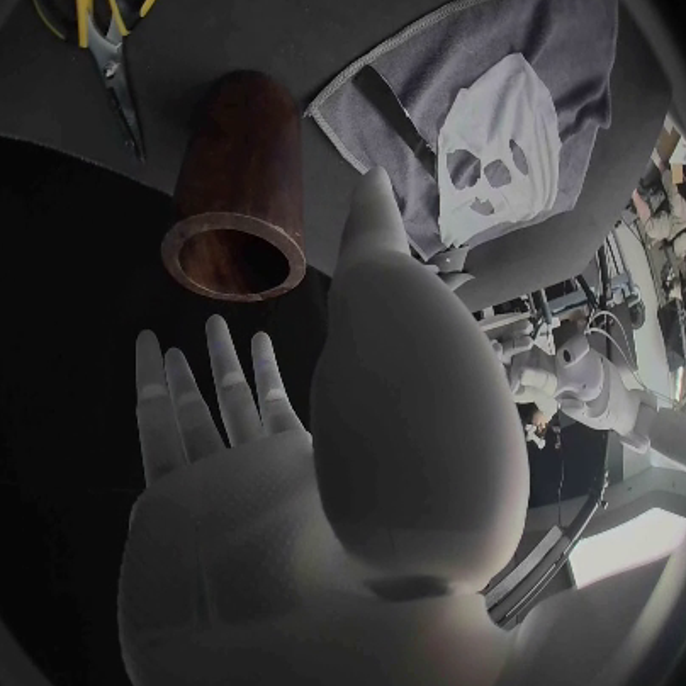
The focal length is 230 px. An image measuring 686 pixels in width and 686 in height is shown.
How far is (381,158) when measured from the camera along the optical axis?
184 mm

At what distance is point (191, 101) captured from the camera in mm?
106

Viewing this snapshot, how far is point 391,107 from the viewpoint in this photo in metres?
0.140

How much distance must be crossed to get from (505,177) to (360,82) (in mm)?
199

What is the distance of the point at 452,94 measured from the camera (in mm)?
130

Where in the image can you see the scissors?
[116,21]

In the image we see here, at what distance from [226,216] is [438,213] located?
0.263 meters

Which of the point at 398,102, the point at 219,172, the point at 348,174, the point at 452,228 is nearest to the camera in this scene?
the point at 219,172

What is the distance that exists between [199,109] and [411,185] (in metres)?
0.207

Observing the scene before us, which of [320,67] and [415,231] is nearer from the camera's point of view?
[320,67]

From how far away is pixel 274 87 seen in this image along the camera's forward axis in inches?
4.40

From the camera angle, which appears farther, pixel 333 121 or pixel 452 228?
pixel 452 228

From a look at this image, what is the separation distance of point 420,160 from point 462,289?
0.401m

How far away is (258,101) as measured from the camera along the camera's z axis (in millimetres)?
103

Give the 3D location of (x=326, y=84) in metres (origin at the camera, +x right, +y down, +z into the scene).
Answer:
(-0.007, -0.150, 0.124)

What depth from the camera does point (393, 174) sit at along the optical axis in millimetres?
199

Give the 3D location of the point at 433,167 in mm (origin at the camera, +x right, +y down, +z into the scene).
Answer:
(97, -140, 198)

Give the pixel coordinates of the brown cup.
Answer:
[240, 187]

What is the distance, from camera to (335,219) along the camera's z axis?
0.876 ft
